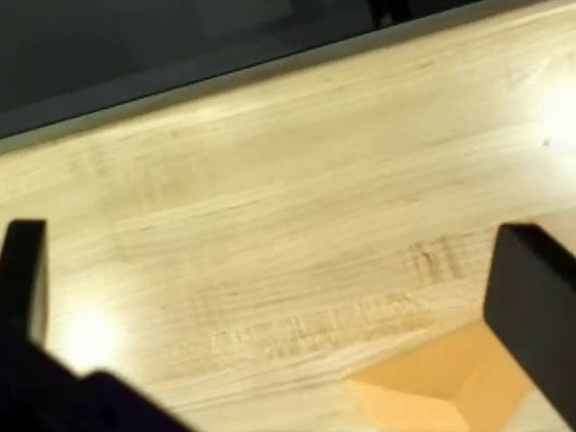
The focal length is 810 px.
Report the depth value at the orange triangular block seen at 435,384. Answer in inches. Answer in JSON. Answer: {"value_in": 17.4}
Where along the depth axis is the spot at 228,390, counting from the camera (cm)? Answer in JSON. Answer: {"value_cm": 47.9}
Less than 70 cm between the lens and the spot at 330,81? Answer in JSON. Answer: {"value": true}
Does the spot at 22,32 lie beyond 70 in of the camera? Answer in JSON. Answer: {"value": false}
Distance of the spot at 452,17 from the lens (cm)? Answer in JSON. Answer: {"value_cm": 41.4}
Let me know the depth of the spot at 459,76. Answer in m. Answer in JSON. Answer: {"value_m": 0.410}
